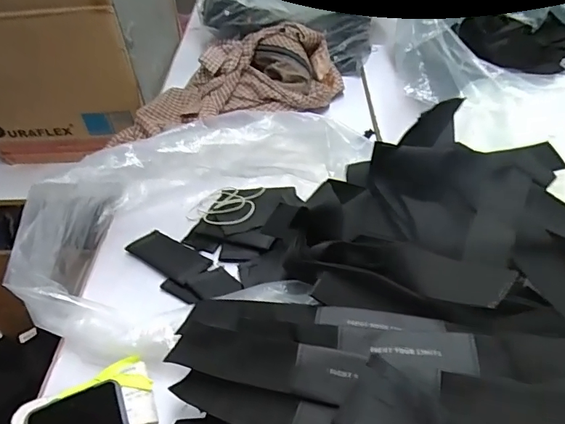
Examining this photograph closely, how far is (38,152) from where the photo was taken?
2.886ft

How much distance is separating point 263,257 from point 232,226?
6.1cm

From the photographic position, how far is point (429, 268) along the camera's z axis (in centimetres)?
40.9

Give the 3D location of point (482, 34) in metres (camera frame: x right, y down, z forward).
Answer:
(0.279, -0.247, 0.634)

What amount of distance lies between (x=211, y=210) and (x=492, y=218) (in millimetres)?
342

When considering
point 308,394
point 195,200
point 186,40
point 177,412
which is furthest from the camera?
point 186,40

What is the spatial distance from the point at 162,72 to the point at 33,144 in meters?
0.29

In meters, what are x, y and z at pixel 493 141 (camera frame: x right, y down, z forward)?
(0.232, -0.078, 0.500)

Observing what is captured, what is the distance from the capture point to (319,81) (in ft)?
2.66

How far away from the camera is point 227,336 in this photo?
0.36 m

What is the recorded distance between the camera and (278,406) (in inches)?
13.58

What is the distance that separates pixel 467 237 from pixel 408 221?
2.44 inches

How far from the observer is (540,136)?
0.48 m

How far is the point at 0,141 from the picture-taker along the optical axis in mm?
831

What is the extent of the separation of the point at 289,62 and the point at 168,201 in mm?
318

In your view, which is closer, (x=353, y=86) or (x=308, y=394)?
(x=308, y=394)

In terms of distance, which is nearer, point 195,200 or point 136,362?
point 136,362

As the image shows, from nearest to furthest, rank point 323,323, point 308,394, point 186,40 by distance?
point 308,394, point 323,323, point 186,40

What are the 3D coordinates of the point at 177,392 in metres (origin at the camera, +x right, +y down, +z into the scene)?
(-0.084, 0.145, 0.366)

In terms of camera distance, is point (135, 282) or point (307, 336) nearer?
point (307, 336)

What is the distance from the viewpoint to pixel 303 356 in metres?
0.34

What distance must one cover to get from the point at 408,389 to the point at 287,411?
12.1 centimetres

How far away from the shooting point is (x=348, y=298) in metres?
0.40
